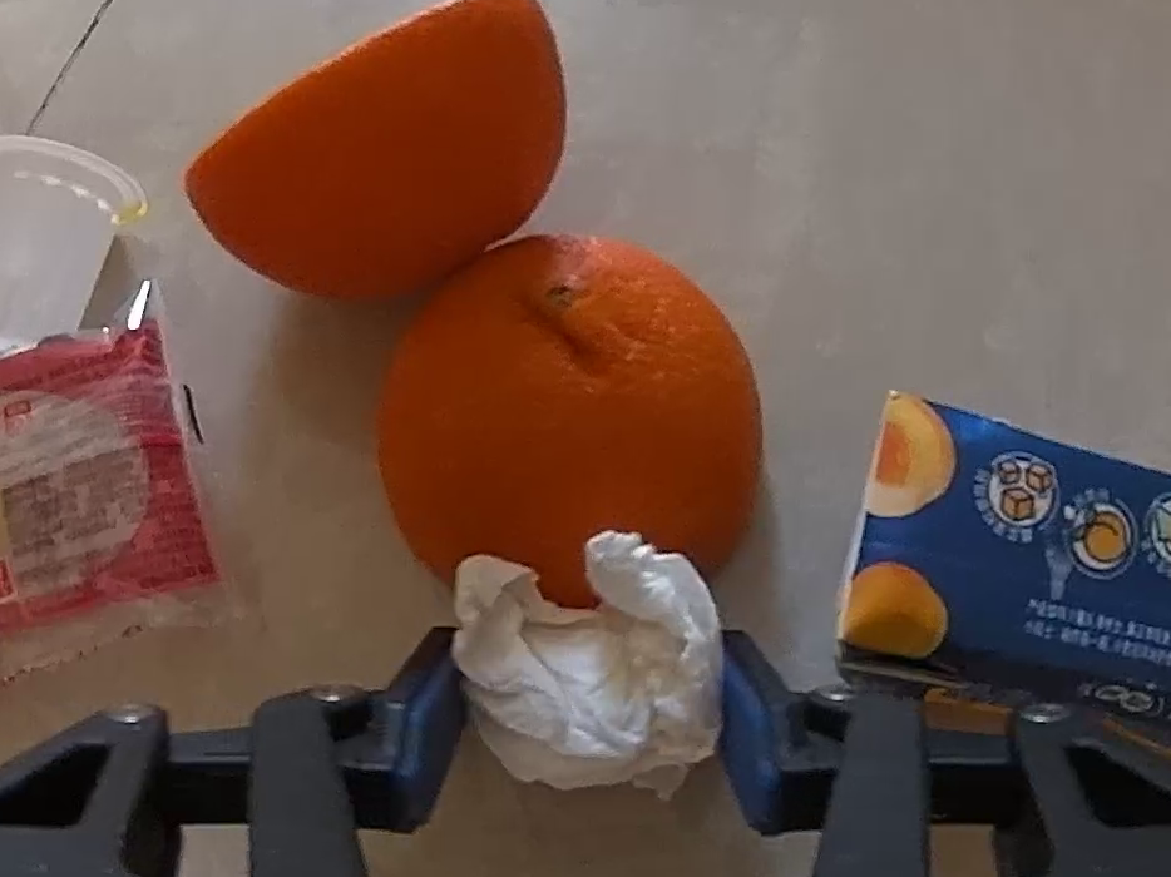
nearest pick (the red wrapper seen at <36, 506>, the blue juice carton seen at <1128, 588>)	blue juice carton
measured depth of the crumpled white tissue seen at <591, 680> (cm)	13.2
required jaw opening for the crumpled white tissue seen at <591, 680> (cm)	3.9
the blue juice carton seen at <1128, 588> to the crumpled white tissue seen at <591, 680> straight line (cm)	8.1
